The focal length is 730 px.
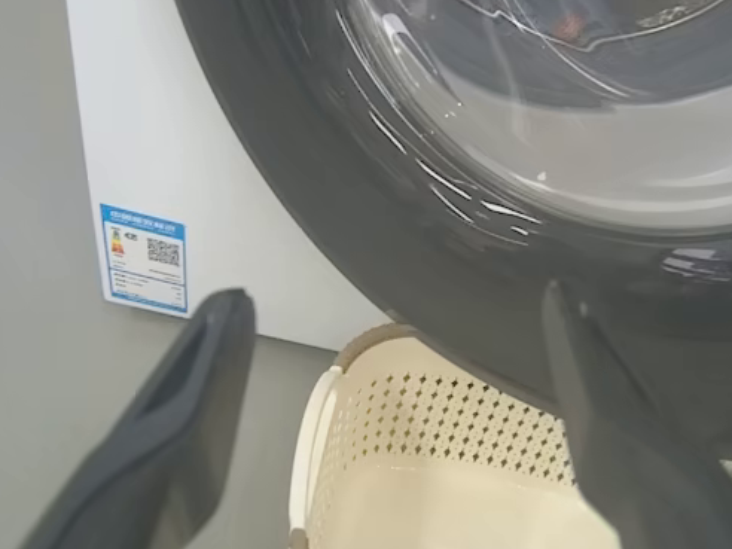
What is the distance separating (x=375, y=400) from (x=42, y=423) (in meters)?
0.247

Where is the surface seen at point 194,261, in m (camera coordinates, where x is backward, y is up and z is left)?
(-0.576, 0.011, 0.132)

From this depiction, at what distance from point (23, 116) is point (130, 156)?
0.367 metres

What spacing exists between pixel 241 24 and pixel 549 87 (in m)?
0.187

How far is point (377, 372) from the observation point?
20.46 inches

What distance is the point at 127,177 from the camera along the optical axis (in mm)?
522

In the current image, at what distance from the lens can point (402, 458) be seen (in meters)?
0.584

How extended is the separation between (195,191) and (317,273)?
0.109 m

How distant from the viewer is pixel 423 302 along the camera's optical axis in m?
0.407

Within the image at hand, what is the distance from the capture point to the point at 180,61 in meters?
0.443

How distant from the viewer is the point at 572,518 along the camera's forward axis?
57.7 cm

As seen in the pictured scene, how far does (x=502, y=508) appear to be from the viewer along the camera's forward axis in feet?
1.893

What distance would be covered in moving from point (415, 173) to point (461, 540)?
28.9cm

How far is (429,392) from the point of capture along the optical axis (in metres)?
0.549

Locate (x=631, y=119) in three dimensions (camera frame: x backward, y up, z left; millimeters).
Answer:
(-434, 94, -164)

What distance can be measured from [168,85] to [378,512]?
33.6 centimetres

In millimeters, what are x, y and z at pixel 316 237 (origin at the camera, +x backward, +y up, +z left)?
(-426, 21, 29)

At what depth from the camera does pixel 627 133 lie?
43.7 cm
